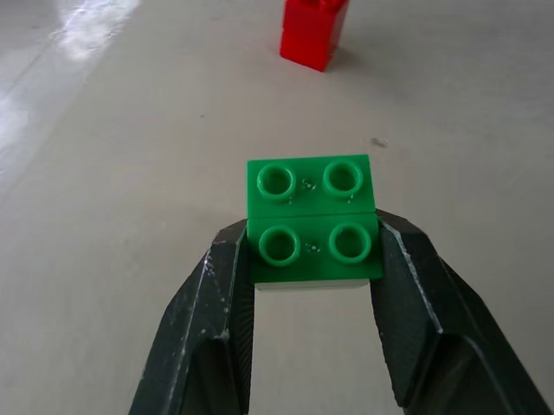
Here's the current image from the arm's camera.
pixel of the table: (130, 172)
depth at point (132, 155): 170 millimeters.
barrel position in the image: Not in this picture.
the green cube near (312, 220) depth value: 86 millimeters.
point (170, 78) distance from lens: 197 millimeters.
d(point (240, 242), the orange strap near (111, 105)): Not in the image.
